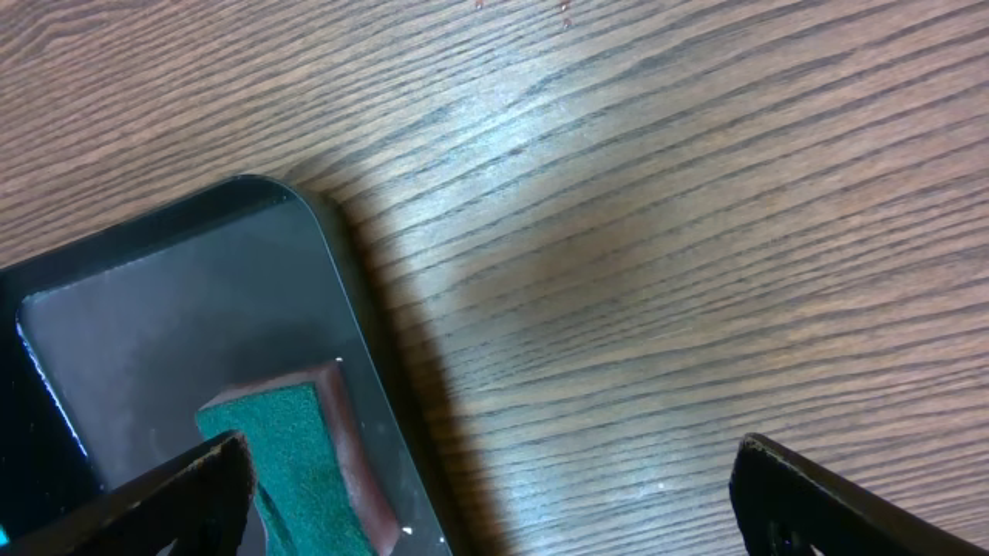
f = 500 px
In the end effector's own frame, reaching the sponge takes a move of 69 millimeters left, 104 millimeters down and 76 millimeters forward.
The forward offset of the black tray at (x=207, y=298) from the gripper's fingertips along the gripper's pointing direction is 127 millimeters.
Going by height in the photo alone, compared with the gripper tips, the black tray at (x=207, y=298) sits higher.
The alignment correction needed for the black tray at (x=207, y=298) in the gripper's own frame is 128 millimeters left and 31 millimeters down.
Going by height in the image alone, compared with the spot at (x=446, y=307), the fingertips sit lower.
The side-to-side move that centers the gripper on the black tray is 128 millimeters left.
